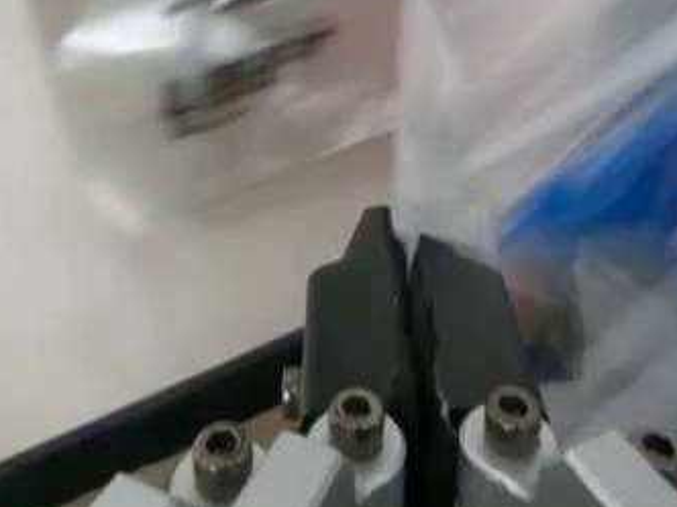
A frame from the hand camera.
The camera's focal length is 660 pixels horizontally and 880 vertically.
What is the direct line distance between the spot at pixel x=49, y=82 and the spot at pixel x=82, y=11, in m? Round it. About 0.06 m.
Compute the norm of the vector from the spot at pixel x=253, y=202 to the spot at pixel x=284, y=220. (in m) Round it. About 0.03 m.
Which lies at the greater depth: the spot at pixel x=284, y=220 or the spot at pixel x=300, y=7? The spot at pixel x=284, y=220.
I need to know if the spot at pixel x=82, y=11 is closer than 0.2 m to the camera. Nope.
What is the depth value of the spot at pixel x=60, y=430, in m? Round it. About 0.50 m.
